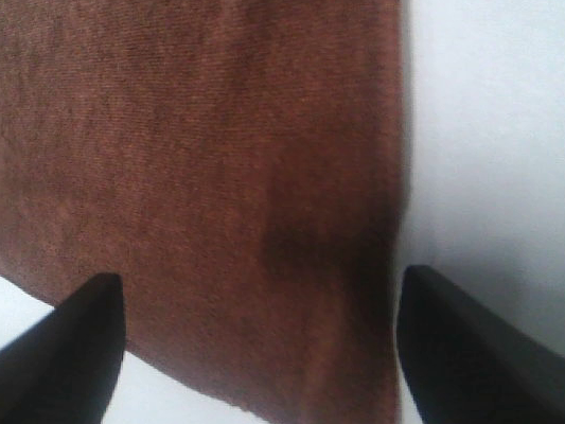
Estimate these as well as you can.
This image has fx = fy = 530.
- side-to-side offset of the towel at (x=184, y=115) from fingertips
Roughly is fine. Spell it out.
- two centimetres to the left
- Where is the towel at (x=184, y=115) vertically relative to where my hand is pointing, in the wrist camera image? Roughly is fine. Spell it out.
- three centimetres up
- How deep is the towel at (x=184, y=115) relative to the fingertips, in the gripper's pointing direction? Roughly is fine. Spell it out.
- six centimetres
